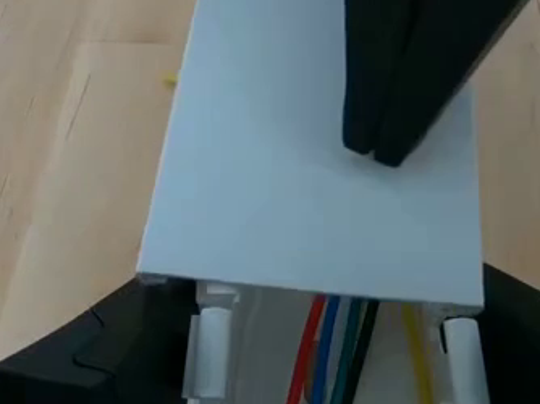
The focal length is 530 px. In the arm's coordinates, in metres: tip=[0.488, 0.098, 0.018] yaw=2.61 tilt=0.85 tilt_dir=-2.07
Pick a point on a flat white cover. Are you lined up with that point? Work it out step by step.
Flat white cover: pixel (304, 196)
Spot straight below the gripper: (324, 275)
Error right in the picture ≈ -0.004 m
Error up in the picture ≈ 0.002 m
Picture right, in the arm's axes = (cos(yaw), sin(yaw)) = (cos(2.61), sin(2.61)) = (-0.862, 0.507)
Picture up, in the arm's axes = (-sin(yaw), cos(yaw)) = (-0.507, -0.862)
Move = error right * picture right + error up * picture up = -0.004 * (-0.862, 0.507) + 0.002 * (-0.507, -0.862) = (0.002, -0.004) m
New position = tip + move = (0.488, 0.098) + (0.002, -0.004) = (0.490, 0.094) m
Length of the move = sqrt(0.002^2 + (-0.004)^2) = 0.004 m
Lined up (within 0.02 m)? 0.004 < 0.02, so yes
